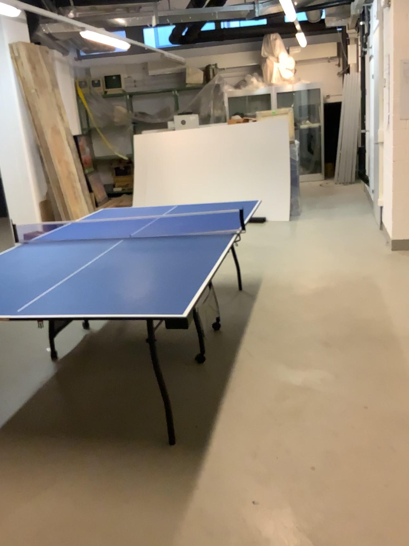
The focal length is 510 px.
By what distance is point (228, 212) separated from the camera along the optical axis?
11.2 feet

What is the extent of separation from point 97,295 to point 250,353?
134 centimetres

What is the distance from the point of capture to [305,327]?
3.63 metres

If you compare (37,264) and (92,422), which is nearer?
(92,422)

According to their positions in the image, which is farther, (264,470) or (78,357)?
(78,357)

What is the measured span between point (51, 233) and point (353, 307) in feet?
7.43

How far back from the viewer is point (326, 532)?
6.12 feet

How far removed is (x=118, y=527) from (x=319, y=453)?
91cm

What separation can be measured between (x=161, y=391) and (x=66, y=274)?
0.77 meters

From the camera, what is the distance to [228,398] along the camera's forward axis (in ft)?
9.13

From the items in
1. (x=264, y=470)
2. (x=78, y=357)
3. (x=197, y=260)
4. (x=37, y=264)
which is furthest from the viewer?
(x=78, y=357)

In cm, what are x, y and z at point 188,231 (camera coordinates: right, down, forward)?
(-10, -26, 323)

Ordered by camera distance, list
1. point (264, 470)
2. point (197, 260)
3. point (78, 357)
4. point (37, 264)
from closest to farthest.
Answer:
point (264, 470), point (197, 260), point (37, 264), point (78, 357)

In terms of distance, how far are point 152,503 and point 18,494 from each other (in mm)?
593

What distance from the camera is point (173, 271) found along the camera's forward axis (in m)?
2.49

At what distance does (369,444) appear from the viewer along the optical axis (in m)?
2.33

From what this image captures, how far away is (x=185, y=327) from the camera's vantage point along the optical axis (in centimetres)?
356

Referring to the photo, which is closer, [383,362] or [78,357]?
[383,362]

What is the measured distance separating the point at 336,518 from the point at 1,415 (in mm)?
1830

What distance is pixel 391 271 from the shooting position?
461 cm

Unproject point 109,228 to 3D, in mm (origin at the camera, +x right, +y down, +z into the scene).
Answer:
(-630, -292, 3376)

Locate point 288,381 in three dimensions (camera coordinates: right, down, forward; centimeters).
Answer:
(47, 61, 290)

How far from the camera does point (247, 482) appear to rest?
215 cm
